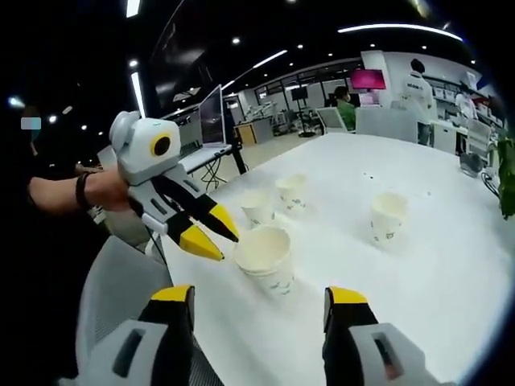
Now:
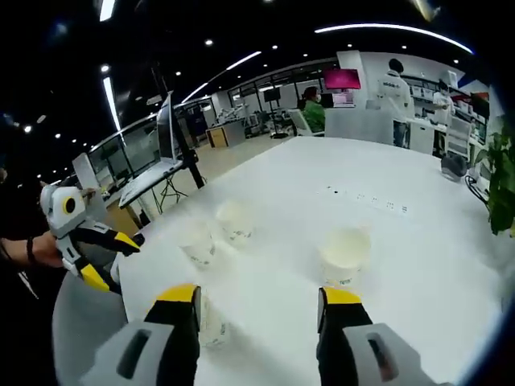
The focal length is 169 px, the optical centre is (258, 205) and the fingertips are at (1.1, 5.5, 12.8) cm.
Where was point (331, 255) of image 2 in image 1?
[379, 205]
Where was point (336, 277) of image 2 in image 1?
[384, 229]
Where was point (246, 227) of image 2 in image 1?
[302, 198]
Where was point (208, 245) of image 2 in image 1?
[269, 209]
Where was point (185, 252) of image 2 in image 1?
[246, 214]
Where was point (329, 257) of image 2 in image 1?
[378, 207]
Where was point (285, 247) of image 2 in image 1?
[334, 216]
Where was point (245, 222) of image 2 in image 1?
[303, 192]
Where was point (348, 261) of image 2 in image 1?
[393, 212]
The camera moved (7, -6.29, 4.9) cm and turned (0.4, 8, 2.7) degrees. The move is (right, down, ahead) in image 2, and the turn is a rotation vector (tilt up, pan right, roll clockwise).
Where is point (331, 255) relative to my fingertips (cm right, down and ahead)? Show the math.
Same point in image 1: (379, 205)
Lens distortion: too large to triangulate
Depth by eye ≈ 19.2 cm
Right of the camera ≈ 9.2 cm
Down from the camera ≈ 6.3 cm
From the fingertips = (right, down, depth) − fingertips = (9.2, 6.3, 19.2) − (1.1, 5.5, 12.8) = (8.1, 0.8, 6.4) cm
Between the fingers? no
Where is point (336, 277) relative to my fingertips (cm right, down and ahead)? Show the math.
Same point in image 1: (384, 229)
Lens distortion: too large to triangulate
Depth by eye ≈ 19.6 cm
Right of the camera ≈ 10.6 cm
Down from the camera ≈ 9.6 cm
From the fingertips = (right, down, depth) − fingertips = (10.6, 9.6, 19.6) − (1.1, 5.5, 12.8) = (9.5, 4.1, 6.8) cm
Between the fingers? no
